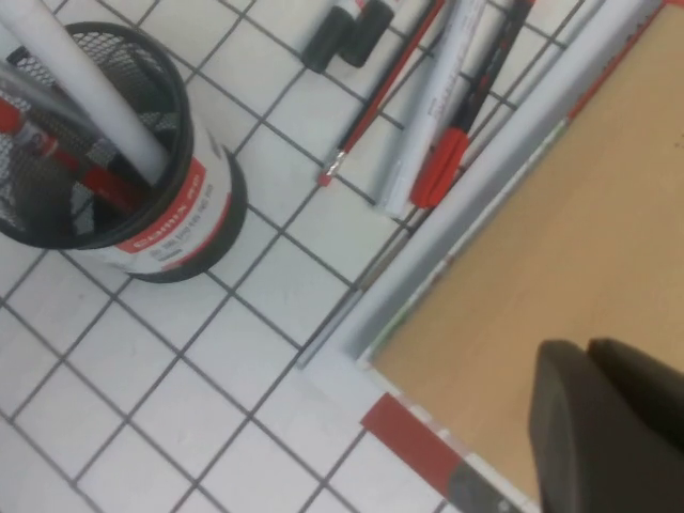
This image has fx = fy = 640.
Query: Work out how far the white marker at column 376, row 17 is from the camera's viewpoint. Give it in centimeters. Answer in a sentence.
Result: I'd estimate 33.8cm.
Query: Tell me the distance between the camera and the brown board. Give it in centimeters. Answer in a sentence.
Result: That's 28.8cm.
